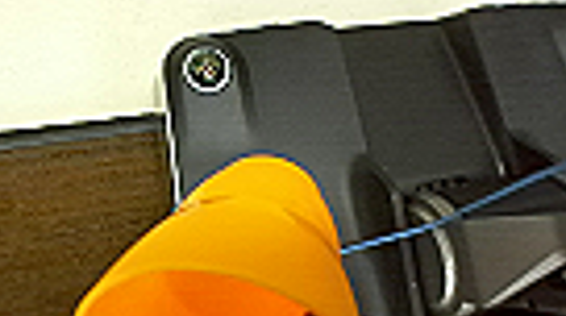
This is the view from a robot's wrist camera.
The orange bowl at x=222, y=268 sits 8.5 cm from the camera.
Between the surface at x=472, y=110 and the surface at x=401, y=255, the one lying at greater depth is the surface at x=472, y=110.
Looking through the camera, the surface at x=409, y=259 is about 38.1 cm away.
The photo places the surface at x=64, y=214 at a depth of 64.4 cm.
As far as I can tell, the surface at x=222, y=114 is 43.7 cm from the camera.
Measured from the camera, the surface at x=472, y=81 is 52.6 cm away.
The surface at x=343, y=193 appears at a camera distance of 42.7 cm.
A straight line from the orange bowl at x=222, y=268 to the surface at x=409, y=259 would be 33.6 cm long.
